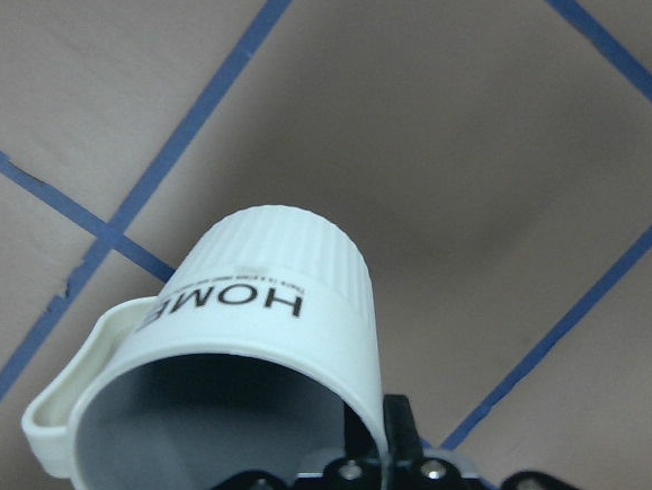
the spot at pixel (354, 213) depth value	0.286 meters.
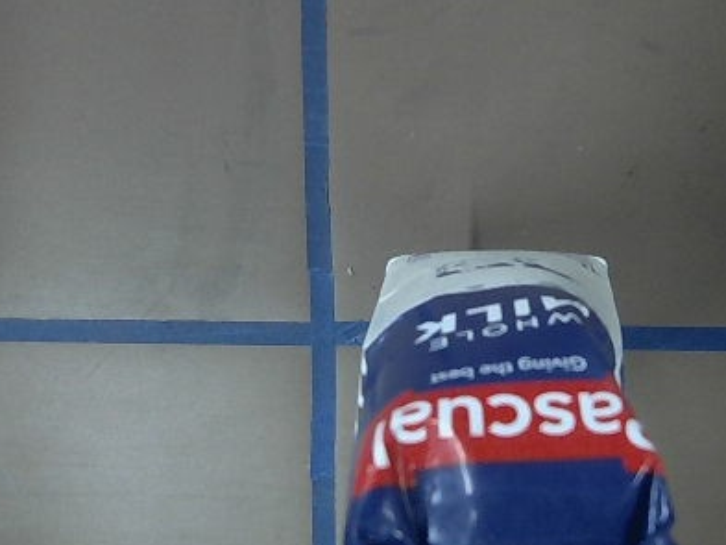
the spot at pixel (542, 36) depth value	0.332 meters.
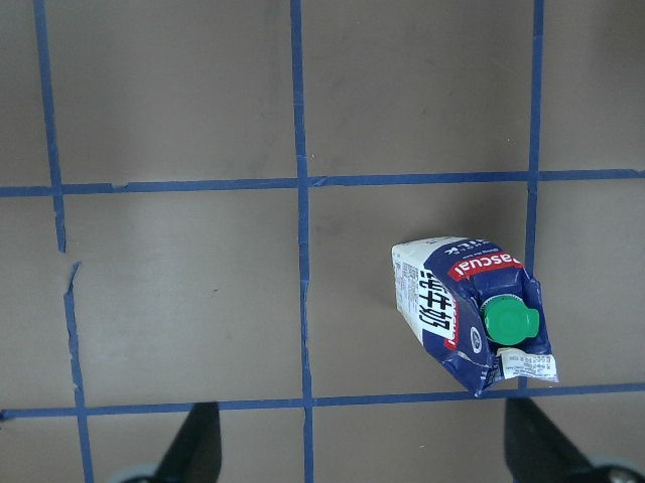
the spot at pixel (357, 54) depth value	0.458 meters.
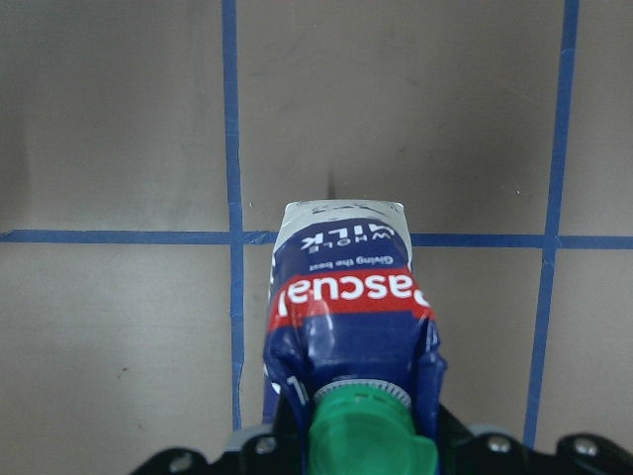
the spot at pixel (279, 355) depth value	0.148 meters.
